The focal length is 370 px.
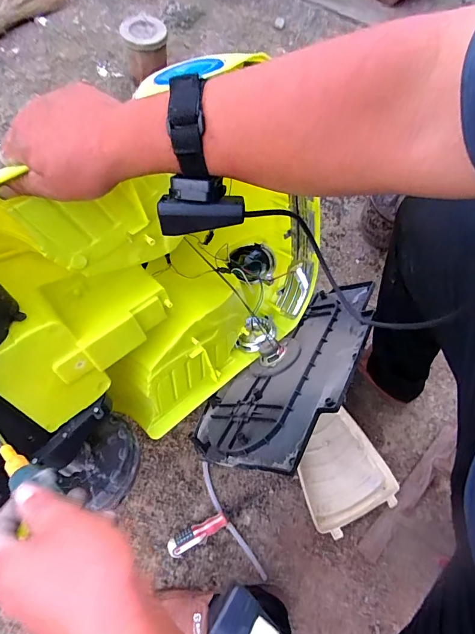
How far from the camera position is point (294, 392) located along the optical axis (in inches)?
22.80

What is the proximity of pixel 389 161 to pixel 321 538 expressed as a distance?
0.68 m

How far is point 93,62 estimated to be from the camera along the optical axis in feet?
3.86

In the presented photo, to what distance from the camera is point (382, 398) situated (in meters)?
0.79

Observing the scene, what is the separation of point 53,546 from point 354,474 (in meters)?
0.62

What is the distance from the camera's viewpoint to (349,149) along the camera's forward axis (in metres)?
0.23

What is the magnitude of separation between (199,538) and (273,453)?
25.4 centimetres

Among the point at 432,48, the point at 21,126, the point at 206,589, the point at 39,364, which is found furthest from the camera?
the point at 206,589

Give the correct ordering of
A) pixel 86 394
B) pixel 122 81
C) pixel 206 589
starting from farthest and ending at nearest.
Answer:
pixel 122 81 → pixel 206 589 → pixel 86 394

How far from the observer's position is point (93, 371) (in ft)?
1.55

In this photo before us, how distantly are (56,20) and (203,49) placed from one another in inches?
18.25

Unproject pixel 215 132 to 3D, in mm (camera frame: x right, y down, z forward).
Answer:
(-16, -127, 264)

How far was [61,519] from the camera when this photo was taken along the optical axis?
9.38 inches

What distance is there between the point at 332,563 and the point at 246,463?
12.95 inches

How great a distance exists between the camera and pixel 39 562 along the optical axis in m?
0.21

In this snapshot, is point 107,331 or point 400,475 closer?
point 107,331

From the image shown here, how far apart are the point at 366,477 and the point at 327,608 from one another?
0.23 m

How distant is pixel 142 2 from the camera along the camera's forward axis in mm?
1335

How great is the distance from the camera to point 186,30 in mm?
1277

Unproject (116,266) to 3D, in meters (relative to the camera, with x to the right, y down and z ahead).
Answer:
(-0.140, -0.057, 0.430)

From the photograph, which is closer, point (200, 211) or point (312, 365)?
point (200, 211)

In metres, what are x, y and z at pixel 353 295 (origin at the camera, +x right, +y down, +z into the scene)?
(0.237, -0.042, 0.755)

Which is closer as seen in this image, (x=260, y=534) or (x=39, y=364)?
(x=39, y=364)
